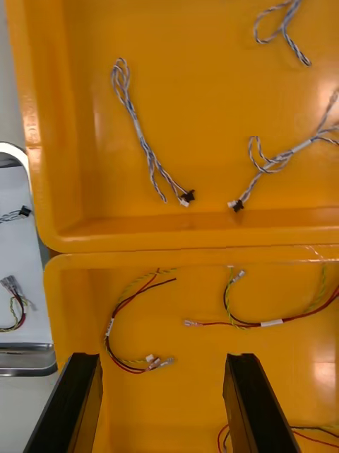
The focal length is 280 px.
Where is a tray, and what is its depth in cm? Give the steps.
Location: (198, 87)
Opposite edges: (24, 126), (316, 126)
Apparent span = 316 - 24 = 292 px
True span ≈ 26.4 cm
Depth = focal length * true span / apparent span = 280 * 26.4 / 292 = 25.3 cm
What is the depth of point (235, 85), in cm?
26.5
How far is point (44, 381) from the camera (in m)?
0.36
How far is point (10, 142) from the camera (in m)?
0.30
